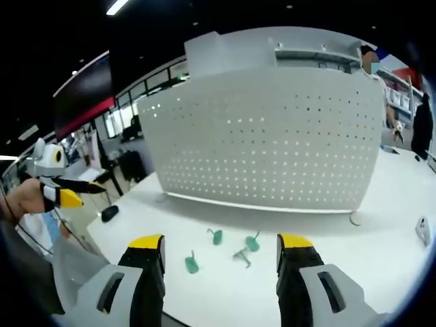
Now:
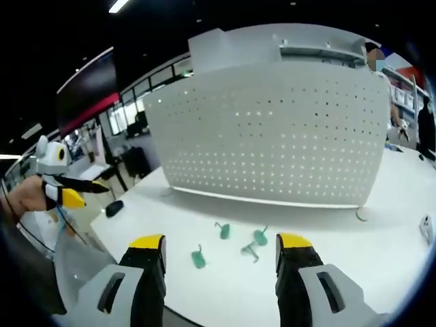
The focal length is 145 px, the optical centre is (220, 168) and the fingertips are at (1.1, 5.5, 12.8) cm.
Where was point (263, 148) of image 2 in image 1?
[255, 154]
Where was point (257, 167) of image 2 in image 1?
[249, 174]
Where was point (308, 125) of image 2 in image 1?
[301, 132]
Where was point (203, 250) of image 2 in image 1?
[196, 256]
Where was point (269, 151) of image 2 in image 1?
[261, 158]
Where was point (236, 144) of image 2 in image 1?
[228, 151]
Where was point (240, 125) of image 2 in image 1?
[232, 131]
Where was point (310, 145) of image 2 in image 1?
[303, 151]
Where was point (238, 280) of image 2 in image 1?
[231, 284]
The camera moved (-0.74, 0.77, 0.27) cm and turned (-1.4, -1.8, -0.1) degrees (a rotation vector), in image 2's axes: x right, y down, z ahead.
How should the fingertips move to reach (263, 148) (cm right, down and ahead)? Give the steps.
Match in image 1: (255, 154)
Lens distortion: small
With the camera's turn undone = (255, 154) rotated by (1.4, 1.8, 0.1) degrees = (260, 150)
Shift in x = 260 - 263 = -3 px, too small to triangulate
Estimated depth ≈ 33.2 cm
Right of the camera ≈ 10.1 cm
Down from the camera ≈ -4.8 cm
From the fingertips = (right, down, depth) - fingertips = (10.1, -4.8, 33.2) - (1.1, 5.5, 12.8) = (9.0, -10.3, 20.4) cm
Between the fingers? no
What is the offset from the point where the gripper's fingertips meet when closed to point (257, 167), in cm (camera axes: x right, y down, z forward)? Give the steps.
Match in image 1: (249, 174)
Lens distortion: small
With the camera's turn undone = (249, 174) rotated by (1.4, 1.8, 0.1) degrees = (254, 171)
Shift in y = 171 - 167 = 4 px, too small to triangulate
Estimated depth ≈ 36.4 cm
Right of the camera ≈ 9.5 cm
Down from the camera ≈ -0.2 cm
From the fingertips = (right, down, depth) - fingertips = (9.5, -0.2, 36.4) - (1.1, 5.5, 12.8) = (8.4, -5.7, 23.6) cm
Between the fingers? no
